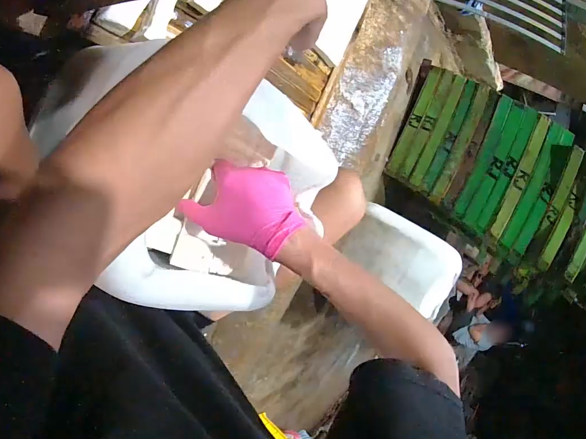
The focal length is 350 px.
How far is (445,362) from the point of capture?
0.335m

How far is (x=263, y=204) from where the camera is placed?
1.203 ft

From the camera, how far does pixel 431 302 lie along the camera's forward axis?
0.965 metres

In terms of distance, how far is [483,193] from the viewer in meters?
1.042

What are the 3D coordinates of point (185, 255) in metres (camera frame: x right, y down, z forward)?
(-0.131, 0.044, 0.413)

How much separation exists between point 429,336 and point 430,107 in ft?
3.495

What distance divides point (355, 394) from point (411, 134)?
3.638 ft

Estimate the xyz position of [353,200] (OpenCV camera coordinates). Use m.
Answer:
(0.088, -0.028, 0.494)

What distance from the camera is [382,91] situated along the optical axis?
0.954m

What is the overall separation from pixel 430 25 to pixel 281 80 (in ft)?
2.929

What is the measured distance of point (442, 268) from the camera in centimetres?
97.3

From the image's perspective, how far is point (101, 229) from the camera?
152 mm

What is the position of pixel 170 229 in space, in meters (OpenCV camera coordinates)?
(-0.150, 0.012, 0.412)

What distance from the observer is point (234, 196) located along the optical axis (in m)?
0.369

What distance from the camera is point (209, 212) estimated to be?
381 millimetres
